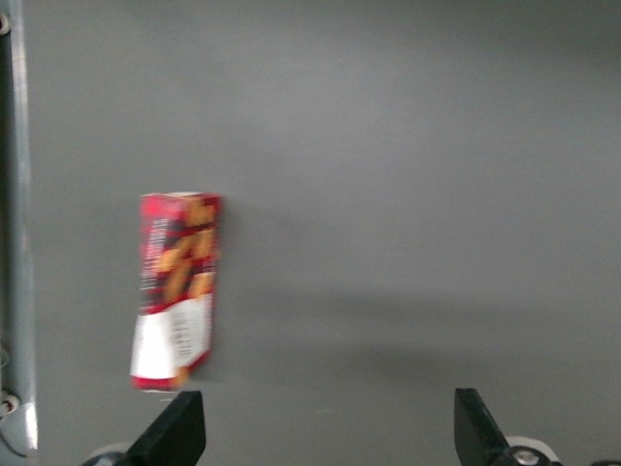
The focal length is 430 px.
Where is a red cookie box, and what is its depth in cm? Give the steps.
Pixel: (176, 290)
Edge pixels: (169, 391), (181, 193)
Size in pixels = sqrt((181 - 169)**2 + (391 - 193)**2) = 198 px
Real size ~ 21.1 cm
Distance from the camera = focal length * real size / size in pixels = 430 * 21.1 / 198 = 45.8 cm
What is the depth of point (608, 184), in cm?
51.9
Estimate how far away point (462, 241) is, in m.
0.53
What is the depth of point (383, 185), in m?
0.52
